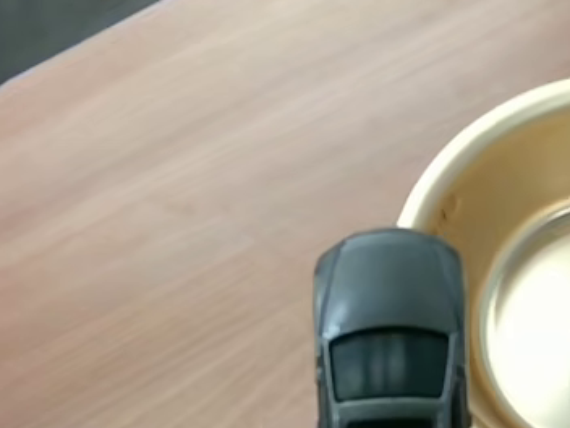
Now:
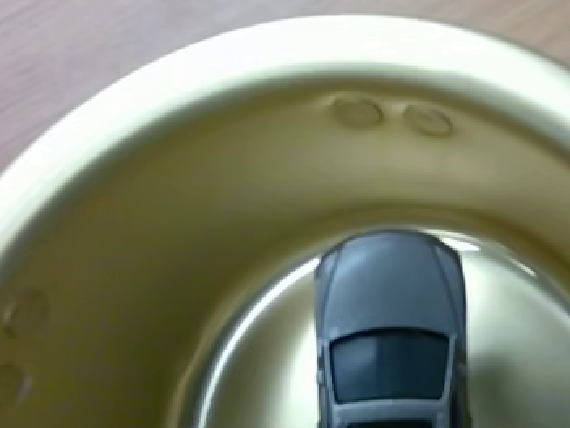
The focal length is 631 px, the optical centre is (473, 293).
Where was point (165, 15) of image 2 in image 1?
[458, 93]
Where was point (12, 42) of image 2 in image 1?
[365, 109]
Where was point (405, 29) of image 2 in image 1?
out of view
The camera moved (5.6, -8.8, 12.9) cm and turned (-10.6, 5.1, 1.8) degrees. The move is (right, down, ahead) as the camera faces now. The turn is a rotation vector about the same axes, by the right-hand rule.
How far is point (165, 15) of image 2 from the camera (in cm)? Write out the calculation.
Same point in image 1: (458, 93)
Lens distortion: small
Without the rotation = (458, 93) rotated by (10.6, -5.1, -1.8) degrees = (389, -46)
Parallax in x = 389 - 165 = 224 px
Pixels from centre = 389 - 473 = -84 px
Depth = (focal length * move right - pixels from centre * move ahead) / parallax = (631 * 5.6 - (-84) * 12.9) / 224 = (3533.6 - (-1083.6)) / 224 = 4617.2 / 224 = 20.6 cm
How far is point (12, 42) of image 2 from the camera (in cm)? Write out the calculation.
Same point in image 1: (365, 109)
Lens distortion: too large to triangulate
Depth by eye ≈ 21.0 cm
